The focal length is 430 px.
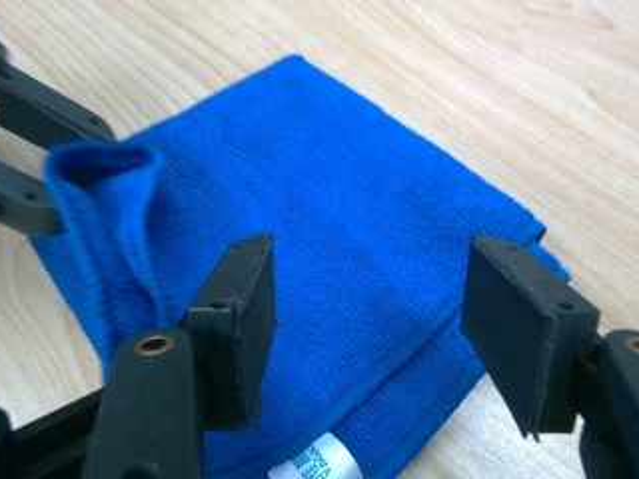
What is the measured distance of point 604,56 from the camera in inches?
8.25

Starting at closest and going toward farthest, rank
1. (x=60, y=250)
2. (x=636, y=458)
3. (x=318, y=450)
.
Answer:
(x=636, y=458) < (x=318, y=450) < (x=60, y=250)

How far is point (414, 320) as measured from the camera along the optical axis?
5.46 inches

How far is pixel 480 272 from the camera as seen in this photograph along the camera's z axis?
9.0 centimetres

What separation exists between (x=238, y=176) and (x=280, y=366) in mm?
76

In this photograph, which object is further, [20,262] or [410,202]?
[20,262]

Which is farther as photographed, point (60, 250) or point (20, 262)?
point (20, 262)

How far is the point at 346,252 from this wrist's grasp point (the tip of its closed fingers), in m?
0.04

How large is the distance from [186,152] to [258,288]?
4.32 inches

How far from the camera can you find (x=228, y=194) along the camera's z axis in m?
0.17

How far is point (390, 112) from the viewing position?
8.08 inches

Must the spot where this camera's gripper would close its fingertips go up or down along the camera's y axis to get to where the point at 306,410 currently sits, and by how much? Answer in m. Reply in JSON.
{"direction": "down", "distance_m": 0.042}

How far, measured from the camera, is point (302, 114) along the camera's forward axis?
0.18 meters

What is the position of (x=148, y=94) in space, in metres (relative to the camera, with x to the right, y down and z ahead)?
(-0.089, -0.076, 0.230)

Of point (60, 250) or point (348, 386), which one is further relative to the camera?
point (60, 250)

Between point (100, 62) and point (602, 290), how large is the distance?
0.892 feet

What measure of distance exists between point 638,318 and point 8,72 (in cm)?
23.1

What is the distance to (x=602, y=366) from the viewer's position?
0.06 m

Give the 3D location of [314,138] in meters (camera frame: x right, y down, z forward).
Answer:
(-0.002, -0.041, 0.175)

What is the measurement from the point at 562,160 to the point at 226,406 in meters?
0.17

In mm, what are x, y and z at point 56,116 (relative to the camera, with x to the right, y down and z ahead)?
(-88, -41, 148)

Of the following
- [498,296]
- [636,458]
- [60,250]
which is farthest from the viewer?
[60,250]

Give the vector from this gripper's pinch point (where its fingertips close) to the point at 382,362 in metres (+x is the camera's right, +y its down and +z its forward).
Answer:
(0.007, 0.030, 0.022)

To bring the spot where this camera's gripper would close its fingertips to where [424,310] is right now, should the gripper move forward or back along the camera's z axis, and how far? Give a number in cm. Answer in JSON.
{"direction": "forward", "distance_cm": 2.7}

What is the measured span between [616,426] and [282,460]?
0.09 meters

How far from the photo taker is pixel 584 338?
0.07 meters

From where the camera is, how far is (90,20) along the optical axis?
0.27 m
